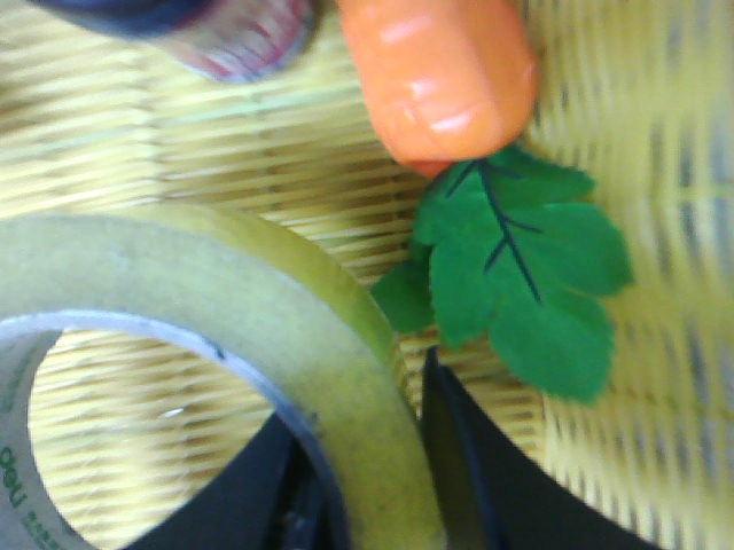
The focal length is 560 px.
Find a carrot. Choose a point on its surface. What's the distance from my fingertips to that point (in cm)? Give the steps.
Where the fingertips would meet: pixel (377, 416), depth ≈ 11.7 cm
Carrot: pixel (447, 71), depth ≈ 12.7 cm
Ahead = object depth - fingertip depth = 12.7 - 11.7 = 1.0 cm
Right of the fingertips ≈ 1.6 cm
Down from the fingertips ≈ -7.4 cm
Total distance = √(ahead² + right² + down²) = √(1.0² + 1.6² + (-7.4)²) = 7.6 cm
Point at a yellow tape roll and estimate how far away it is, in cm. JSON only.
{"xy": [220, 283], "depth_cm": 8.2}
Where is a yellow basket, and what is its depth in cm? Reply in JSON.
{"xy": [108, 126], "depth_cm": 17.5}
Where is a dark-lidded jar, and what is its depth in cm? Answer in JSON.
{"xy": [231, 40], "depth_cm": 12.8}
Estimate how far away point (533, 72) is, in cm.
13.1
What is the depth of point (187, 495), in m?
0.182
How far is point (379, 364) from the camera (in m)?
0.085
